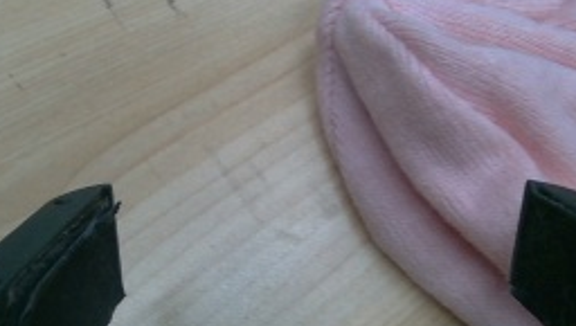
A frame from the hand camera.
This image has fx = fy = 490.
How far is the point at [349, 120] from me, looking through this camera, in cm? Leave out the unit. 16.8
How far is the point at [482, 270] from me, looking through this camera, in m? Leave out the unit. 0.150
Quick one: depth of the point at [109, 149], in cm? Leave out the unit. 15.5
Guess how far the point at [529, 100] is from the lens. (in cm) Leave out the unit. 15.2
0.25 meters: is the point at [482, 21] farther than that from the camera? Nope.
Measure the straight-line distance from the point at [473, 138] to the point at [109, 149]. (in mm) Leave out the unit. 113
